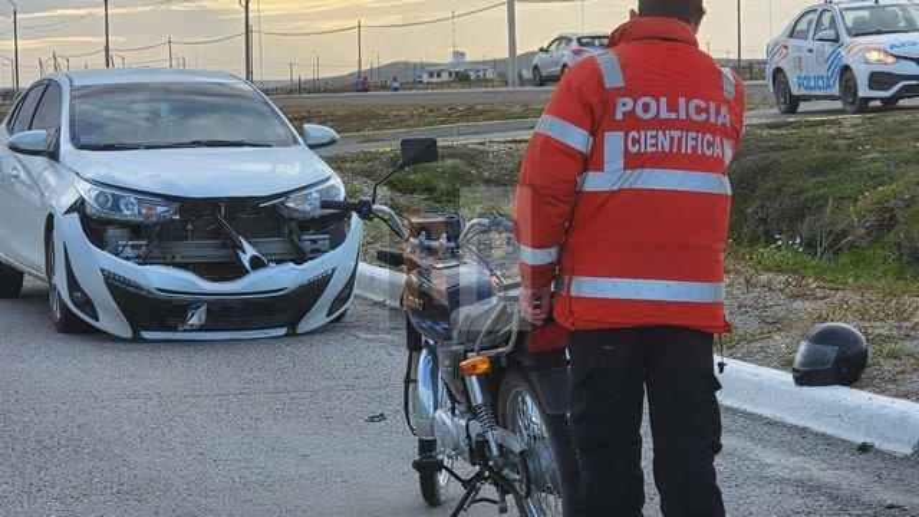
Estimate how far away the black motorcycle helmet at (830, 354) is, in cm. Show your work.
Opposite edges: (793, 356), (868, 356)
Real size ≈ 34.0 cm
Size in the image = 868 - 793 = 75 px
Focal length ≈ 1460 px
Depth = focal length × real size / size in the image = 1460 × 34.0 / 75 = 661.9 cm
